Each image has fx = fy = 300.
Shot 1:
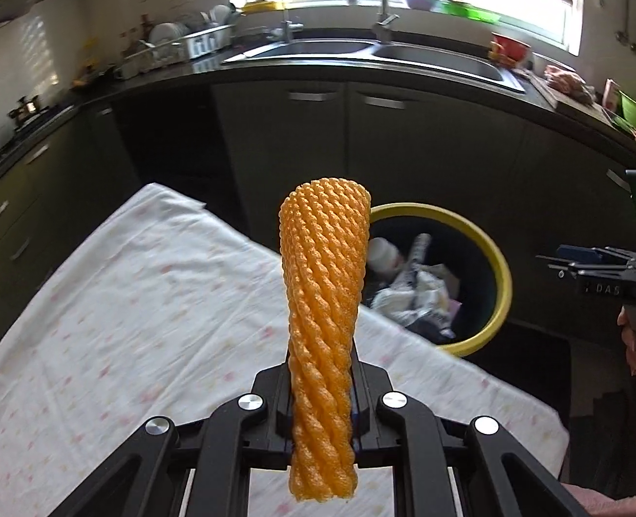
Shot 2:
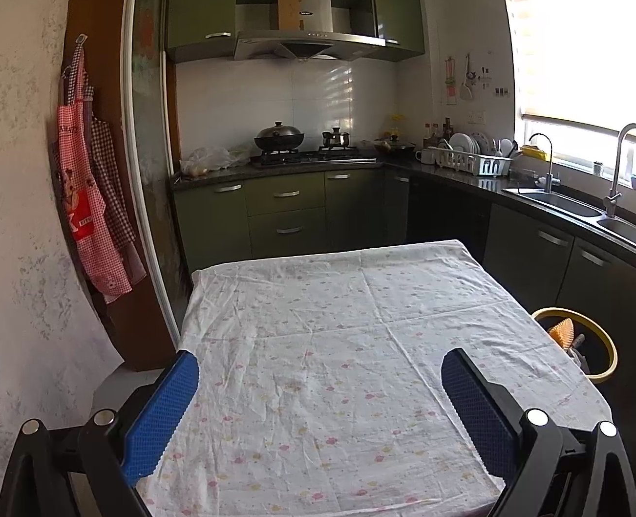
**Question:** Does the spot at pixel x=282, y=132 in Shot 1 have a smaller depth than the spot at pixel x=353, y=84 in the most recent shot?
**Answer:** yes

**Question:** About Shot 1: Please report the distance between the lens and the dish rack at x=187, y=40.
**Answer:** 842 millimetres

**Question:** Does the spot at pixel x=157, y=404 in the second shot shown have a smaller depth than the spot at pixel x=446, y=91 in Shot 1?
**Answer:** yes

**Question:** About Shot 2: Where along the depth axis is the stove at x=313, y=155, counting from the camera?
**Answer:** 1862 millimetres

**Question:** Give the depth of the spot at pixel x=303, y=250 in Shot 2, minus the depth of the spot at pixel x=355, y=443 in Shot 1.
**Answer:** 1778 millimetres

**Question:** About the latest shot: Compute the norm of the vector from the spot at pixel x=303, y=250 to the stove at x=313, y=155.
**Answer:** 620 millimetres

